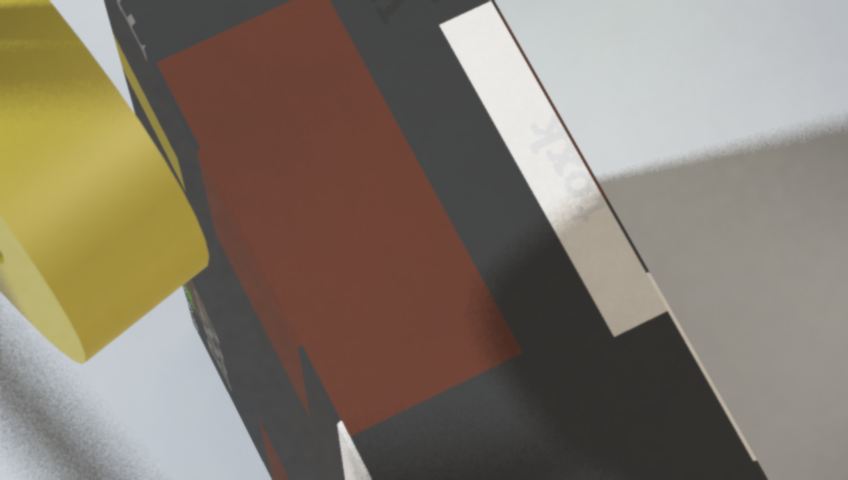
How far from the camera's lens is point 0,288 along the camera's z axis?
35.7 centimetres

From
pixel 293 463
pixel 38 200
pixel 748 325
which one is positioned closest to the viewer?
pixel 38 200

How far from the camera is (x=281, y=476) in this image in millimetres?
638

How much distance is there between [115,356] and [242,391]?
2.53 inches

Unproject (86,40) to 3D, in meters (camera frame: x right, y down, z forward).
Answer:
(-0.088, -0.052, 0.718)

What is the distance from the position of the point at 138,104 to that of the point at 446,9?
8.8cm

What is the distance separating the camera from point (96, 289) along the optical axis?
1.043 ft

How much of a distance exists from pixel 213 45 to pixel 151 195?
0.561 ft

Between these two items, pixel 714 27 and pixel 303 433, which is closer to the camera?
pixel 303 433

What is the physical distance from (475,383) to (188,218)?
0.482 ft

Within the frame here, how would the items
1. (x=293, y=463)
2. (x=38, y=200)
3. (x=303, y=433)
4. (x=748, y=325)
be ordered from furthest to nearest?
(x=748, y=325)
(x=293, y=463)
(x=303, y=433)
(x=38, y=200)

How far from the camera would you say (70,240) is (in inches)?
12.27

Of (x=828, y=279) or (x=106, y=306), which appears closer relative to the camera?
(x=106, y=306)

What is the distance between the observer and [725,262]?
0.694 meters

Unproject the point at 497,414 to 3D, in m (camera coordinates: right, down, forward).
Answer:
(0.012, 0.029, 0.459)

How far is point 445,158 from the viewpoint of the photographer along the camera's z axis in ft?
1.561

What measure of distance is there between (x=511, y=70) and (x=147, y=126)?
9.9 cm

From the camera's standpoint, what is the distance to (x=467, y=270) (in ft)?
1.536

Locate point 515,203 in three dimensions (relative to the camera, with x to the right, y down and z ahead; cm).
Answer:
(1.6, -0.6, 47.3)

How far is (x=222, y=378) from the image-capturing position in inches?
26.68

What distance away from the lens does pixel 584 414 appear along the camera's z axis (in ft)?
1.506

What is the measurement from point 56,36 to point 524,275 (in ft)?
0.569

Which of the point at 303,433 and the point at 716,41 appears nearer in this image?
the point at 303,433
